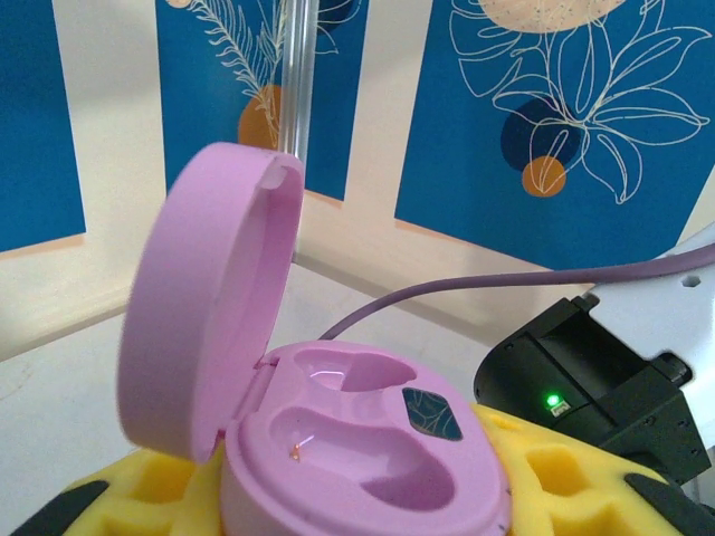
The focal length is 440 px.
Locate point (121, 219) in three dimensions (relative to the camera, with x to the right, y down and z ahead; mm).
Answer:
(-336, -65, 617)

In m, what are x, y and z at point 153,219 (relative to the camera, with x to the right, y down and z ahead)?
(-0.310, -0.070, 0.662)

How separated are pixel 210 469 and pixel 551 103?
0.674 meters

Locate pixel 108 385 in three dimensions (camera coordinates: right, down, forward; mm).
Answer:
(-292, 141, 510)

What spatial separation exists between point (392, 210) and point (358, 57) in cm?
26.9

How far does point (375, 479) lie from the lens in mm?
62

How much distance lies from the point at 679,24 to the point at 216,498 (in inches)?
27.17

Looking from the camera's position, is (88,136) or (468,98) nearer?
(88,136)

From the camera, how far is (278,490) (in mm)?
52

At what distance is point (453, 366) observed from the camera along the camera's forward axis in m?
0.631

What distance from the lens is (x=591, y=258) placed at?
2.113 feet

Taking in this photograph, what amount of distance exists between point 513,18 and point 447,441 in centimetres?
68.9

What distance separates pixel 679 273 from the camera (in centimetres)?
18.0

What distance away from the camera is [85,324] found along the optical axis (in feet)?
2.030

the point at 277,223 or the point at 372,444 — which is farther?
the point at 277,223

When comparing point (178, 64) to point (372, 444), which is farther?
point (178, 64)

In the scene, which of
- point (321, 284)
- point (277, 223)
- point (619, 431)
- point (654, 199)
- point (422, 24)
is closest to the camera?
point (277, 223)

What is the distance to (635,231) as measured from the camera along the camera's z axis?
23.79 inches

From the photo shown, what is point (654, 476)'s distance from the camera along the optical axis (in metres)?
0.063

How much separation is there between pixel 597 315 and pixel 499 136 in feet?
1.749

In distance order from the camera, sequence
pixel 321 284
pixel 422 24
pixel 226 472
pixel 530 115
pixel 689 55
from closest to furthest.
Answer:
pixel 226 472, pixel 689 55, pixel 530 115, pixel 422 24, pixel 321 284

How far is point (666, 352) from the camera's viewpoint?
162 millimetres

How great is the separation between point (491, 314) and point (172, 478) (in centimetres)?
73.5
